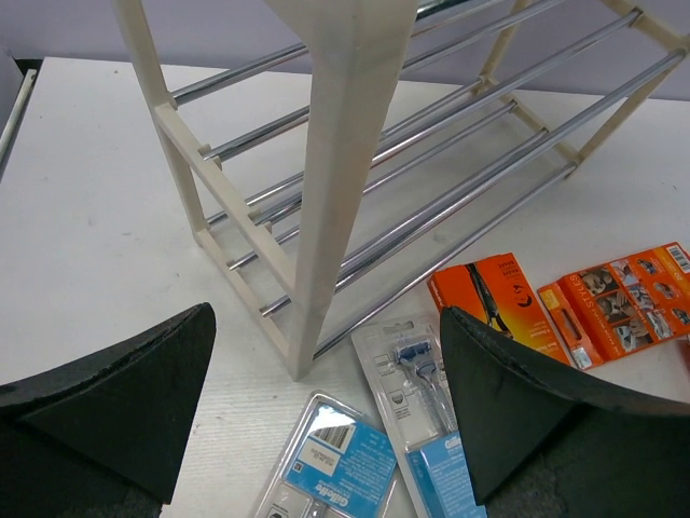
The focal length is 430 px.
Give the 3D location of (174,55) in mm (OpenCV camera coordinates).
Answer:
(-221, -272, 550)

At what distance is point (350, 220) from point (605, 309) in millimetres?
410

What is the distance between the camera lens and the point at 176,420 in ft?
0.375

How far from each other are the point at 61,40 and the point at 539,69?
0.552m

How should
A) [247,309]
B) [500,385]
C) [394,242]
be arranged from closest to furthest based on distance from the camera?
[500,385]
[394,242]
[247,309]

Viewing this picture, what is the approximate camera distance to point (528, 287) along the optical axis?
45.0cm

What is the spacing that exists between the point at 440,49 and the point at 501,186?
9.69 inches

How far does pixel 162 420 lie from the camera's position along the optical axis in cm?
10.5

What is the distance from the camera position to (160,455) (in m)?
0.104

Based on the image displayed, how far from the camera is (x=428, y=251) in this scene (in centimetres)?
48.0

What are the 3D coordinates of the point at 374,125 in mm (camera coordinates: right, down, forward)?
(8, -36, 110)

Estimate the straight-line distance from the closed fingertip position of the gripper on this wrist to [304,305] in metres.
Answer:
0.076

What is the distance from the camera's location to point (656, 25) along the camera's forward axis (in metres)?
0.396

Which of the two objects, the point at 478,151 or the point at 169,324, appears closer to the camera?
the point at 169,324

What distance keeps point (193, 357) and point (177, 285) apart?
0.322m

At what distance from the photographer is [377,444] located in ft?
1.191

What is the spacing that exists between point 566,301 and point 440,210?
0.267 meters

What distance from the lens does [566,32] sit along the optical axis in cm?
55.2

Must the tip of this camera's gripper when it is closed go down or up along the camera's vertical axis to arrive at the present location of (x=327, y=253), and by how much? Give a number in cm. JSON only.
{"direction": "up", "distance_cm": 2.1}

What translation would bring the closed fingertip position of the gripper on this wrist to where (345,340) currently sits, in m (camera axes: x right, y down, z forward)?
(0.008, 0.059, 0.274)

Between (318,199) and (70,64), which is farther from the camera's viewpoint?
(70,64)

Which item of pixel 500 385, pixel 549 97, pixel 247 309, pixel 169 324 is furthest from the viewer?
pixel 549 97

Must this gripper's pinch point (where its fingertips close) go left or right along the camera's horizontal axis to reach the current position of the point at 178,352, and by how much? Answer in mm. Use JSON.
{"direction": "left", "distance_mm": 40}

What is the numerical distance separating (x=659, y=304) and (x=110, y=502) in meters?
0.544

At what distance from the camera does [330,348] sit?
39.5 centimetres

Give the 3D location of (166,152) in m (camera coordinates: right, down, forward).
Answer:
(-0.131, -0.083, 0.314)

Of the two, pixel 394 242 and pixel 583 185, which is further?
pixel 583 185
